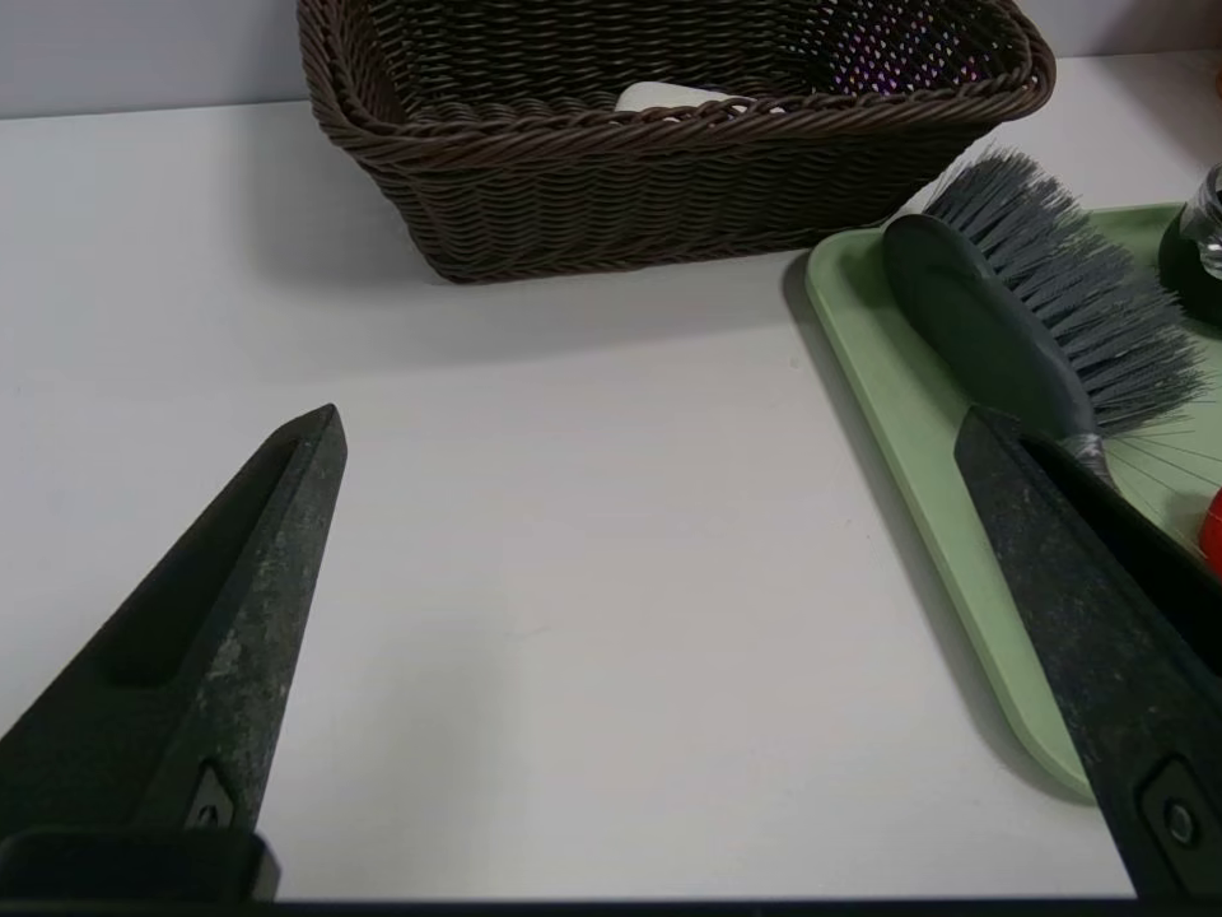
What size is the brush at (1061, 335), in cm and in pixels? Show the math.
Physical size ≈ 13.4 cm
Opposite edges: (930, 202), (1147, 423)
Size in the image = sqrt((1147 - 930)^2 + (423 - 202)^2) = 310 px
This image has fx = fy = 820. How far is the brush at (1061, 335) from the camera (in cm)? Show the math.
Distance = focal length * physical size / size in the image = 820 * 13.4 / 310 = 35.4 cm
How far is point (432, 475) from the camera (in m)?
0.319
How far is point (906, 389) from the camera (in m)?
0.350
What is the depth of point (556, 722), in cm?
26.5
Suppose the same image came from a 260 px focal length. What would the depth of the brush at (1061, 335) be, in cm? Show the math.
Distance = focal length * physical size / size in the image = 260 * 13.4 / 310 = 11.2 cm
